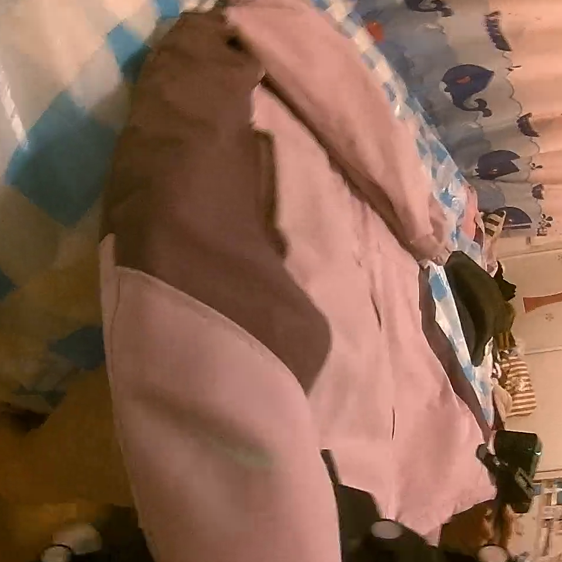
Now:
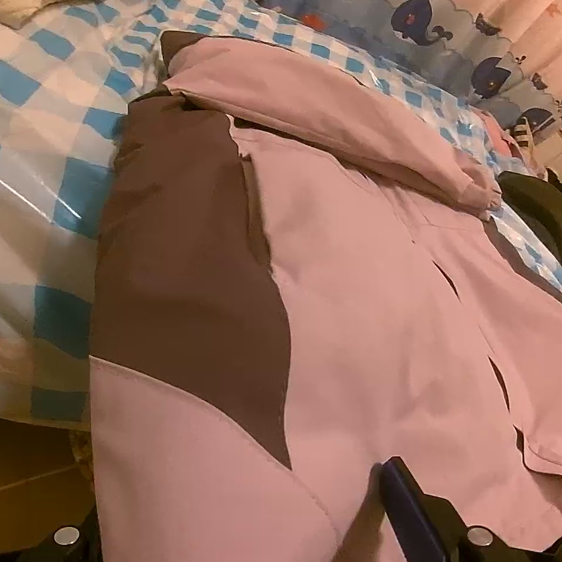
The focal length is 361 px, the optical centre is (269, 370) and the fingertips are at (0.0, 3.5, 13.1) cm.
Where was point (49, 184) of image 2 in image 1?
[20, 112]
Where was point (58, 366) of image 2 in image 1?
out of view
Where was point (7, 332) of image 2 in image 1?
out of view
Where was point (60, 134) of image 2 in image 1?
[73, 45]
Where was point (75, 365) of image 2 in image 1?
out of view
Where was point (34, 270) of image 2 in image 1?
out of view
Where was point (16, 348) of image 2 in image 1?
out of view
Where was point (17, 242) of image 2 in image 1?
out of view
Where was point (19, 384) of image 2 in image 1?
out of view
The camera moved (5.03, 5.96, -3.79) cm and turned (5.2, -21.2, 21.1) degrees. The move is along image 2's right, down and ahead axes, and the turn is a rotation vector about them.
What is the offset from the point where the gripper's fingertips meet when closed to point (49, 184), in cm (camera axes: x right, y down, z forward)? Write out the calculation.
Match in image 1: (20, 112)
Lens distortion: too large to triangulate
Depth ≈ 18.5 cm
Right of the camera ≈ -14.8 cm
Down from the camera ≈ -12.5 cm
From the fingertips = (right, down, depth) - fingertips = (-14.8, -12.5, 18.5) - (0.0, 3.5, 13.1) = (-14.8, -16.0, 5.4) cm
Is that point where the fingertips would close? no
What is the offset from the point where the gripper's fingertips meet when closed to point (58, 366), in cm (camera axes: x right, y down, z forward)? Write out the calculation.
Match in image 1: out of view, so can't triangulate
Depth ≈ 26.7 cm
Right of the camera ≈ -17.7 cm
Down from the camera ≈ -0.4 cm
From the fingertips = (right, down, depth) - fingertips = (-17.7, -0.4, 26.7) - (0.0, 3.5, 13.1) = (-17.7, -3.9, 13.6) cm
Is that point where the fingertips would close? no
